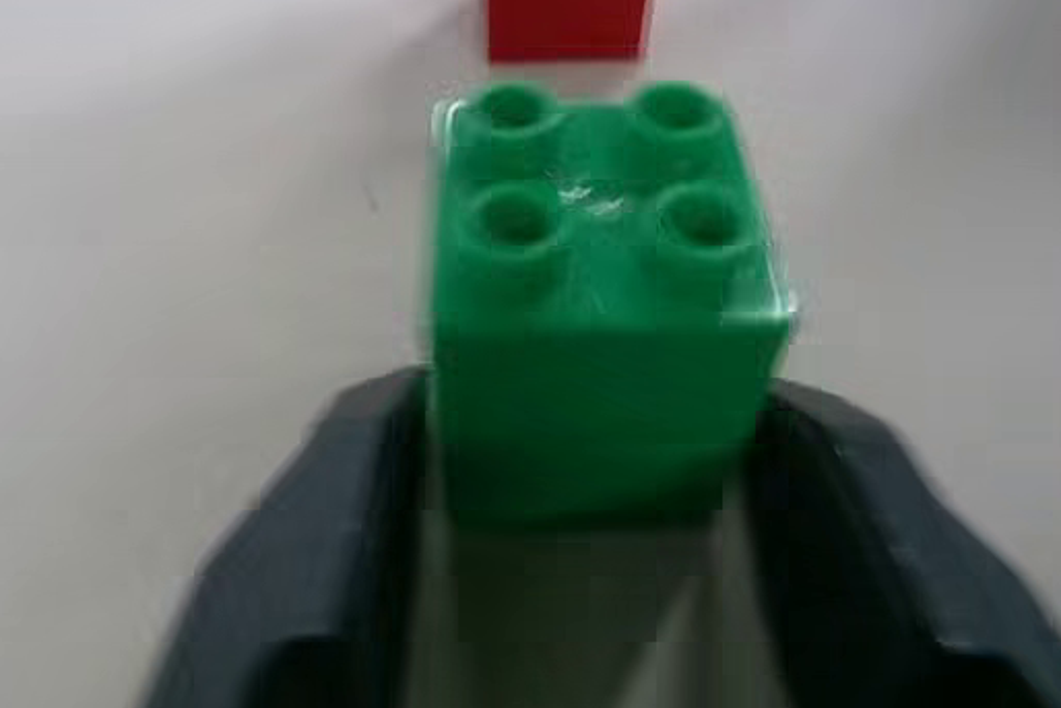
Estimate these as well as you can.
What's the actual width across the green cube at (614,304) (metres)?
0.033 m
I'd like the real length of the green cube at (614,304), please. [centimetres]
4.7 cm
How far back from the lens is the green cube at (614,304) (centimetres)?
7.4 cm
